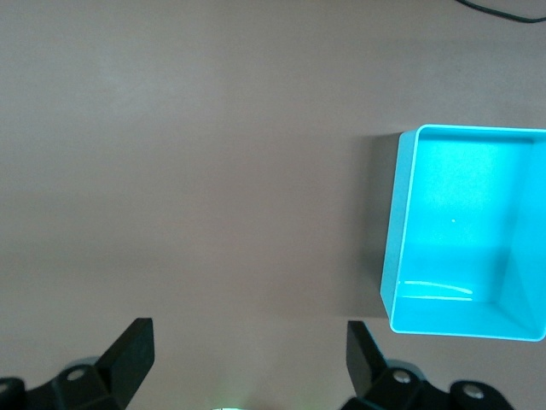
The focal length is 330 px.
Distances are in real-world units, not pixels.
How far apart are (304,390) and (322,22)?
26.66 inches

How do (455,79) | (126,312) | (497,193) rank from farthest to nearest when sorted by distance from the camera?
(126,312) → (497,193) → (455,79)

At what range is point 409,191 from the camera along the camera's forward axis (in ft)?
1.497

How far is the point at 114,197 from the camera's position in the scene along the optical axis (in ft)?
1.924

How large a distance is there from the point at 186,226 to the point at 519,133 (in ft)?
1.759

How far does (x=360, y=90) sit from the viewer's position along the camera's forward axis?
20.84 inches

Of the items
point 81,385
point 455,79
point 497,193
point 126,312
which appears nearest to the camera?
point 81,385

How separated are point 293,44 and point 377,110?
6.68 inches

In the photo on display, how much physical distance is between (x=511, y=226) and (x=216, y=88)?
1.830 feet

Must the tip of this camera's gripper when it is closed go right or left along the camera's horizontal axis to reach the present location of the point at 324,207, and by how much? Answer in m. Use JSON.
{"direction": "right", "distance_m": 0.097}

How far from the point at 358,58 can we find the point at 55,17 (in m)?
0.485

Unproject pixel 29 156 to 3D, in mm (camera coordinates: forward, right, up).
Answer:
(575, -432, 87)

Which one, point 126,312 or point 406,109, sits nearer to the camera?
point 406,109

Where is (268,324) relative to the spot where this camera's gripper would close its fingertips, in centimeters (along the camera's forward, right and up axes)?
(46.9, -0.2, -16.6)

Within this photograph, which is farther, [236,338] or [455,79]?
[236,338]

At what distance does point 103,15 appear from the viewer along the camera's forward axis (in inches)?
20.35

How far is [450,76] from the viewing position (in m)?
0.519

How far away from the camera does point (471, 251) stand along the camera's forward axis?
0.585m

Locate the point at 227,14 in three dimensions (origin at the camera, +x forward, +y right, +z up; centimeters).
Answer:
(51.0, -7.4, 29.8)

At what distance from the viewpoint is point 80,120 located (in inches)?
21.93

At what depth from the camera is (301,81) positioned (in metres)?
0.529

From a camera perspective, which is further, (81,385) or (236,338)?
(236,338)

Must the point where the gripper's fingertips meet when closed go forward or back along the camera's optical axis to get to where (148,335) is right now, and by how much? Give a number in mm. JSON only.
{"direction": "back", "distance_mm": 20}

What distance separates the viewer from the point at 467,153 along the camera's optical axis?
1.787ft

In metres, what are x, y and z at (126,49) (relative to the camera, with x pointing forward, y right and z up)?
(0.528, -0.239, 0.252)

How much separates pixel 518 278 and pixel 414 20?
1.517 ft

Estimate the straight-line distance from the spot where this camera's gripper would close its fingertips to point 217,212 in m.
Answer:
0.434
